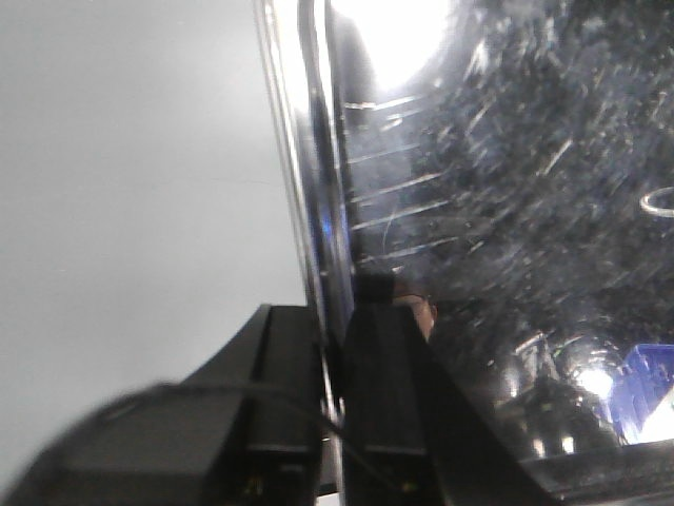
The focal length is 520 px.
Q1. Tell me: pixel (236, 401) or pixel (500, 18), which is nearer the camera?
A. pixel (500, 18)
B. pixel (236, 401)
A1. B

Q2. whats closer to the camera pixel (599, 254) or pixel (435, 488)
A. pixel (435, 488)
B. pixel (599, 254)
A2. A

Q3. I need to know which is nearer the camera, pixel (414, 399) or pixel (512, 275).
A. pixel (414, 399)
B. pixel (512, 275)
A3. A

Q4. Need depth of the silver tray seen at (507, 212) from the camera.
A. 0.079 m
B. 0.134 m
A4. B

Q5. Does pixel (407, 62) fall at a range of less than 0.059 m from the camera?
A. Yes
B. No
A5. B

